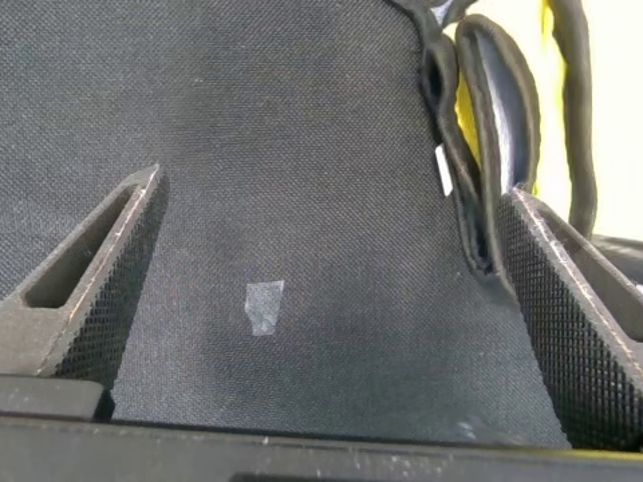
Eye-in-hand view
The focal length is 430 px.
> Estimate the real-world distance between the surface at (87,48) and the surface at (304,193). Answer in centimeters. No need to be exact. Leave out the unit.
12
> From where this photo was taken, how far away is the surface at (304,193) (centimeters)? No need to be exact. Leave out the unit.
21
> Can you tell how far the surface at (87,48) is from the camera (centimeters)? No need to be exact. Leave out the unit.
18
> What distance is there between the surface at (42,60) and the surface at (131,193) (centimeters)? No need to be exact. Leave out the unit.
11
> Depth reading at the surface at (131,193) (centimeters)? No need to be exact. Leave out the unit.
11
